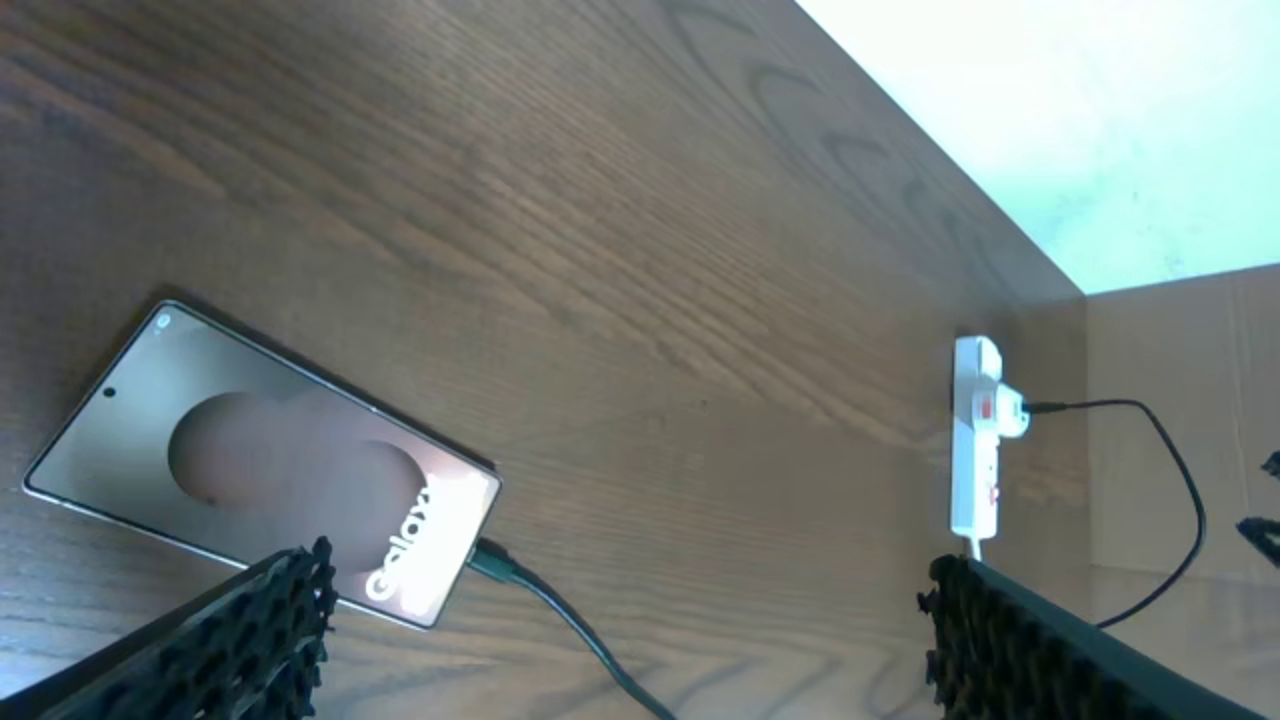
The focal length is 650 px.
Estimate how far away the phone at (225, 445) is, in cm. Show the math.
Physical size ≈ 16.0 cm
Endpoints: (90, 391), (470, 543)
Size in pixels = √((470 - 90)² + (543 - 391)²) = 409 px
Depth = focal length × physical size / size in pixels = 650 × 16.0 / 409 = 25.4 cm
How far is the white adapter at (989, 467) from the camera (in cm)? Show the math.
Physical size ≈ 20.2 cm
Endpoints: (989, 537), (991, 341)
Size in pixels = √((991 - 989)² + (537 - 341)²) = 196 px
Depth = focal length × physical size / size in pixels = 650 × 20.2 / 196 = 67.0 cm
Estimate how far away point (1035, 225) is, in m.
0.861
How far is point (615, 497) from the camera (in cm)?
38.1
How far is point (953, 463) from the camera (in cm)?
67.0
